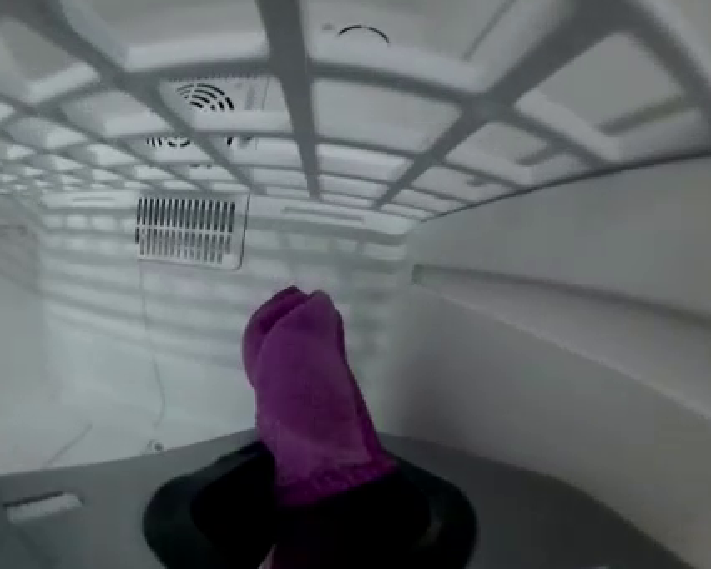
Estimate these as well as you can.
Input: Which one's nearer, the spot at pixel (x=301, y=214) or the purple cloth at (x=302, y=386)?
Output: the purple cloth at (x=302, y=386)
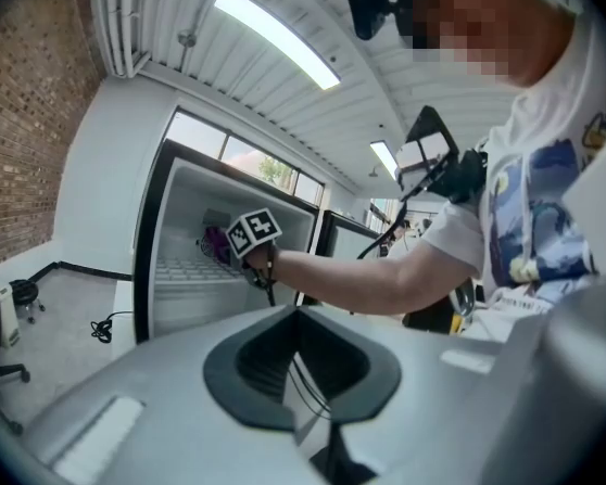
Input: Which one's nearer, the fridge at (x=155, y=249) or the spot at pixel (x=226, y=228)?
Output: the fridge at (x=155, y=249)
